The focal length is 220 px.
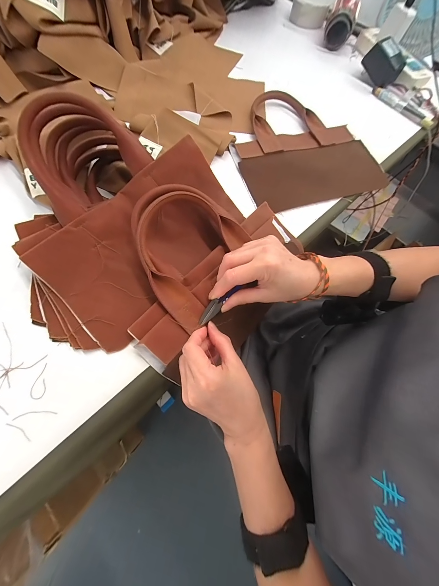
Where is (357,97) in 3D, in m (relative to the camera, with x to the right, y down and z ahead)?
(0.333, -0.481, 0.530)

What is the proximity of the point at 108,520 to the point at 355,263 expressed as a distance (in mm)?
1284

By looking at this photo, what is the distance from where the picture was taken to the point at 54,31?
331mm

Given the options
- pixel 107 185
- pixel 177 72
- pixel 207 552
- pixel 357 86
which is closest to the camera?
pixel 107 185

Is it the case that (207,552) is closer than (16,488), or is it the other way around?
(16,488)

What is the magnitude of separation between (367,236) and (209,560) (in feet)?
4.775

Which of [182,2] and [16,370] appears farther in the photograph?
[182,2]

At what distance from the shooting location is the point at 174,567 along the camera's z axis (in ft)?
3.036

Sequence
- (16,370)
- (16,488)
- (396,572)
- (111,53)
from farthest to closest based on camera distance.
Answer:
1. (111,53)
2. (16,370)
3. (16,488)
4. (396,572)

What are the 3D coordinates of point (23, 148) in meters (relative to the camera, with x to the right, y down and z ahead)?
(-0.207, -0.153, 0.214)

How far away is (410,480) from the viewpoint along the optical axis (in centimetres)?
15.5

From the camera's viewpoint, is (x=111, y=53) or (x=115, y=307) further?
(x=111, y=53)

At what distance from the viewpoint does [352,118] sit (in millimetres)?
599

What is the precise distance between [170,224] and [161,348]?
6.39 inches

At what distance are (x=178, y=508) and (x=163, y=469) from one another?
162 mm

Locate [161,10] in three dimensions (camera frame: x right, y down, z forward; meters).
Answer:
(-0.138, -0.670, 0.475)

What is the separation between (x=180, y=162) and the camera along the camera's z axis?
0.904 feet

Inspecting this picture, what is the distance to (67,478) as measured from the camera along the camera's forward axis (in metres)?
0.246

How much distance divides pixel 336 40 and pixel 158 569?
5.679ft

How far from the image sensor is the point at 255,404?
24.1 cm

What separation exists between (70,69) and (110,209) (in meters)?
0.334

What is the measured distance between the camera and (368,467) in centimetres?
17.5

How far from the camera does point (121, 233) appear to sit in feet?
0.923
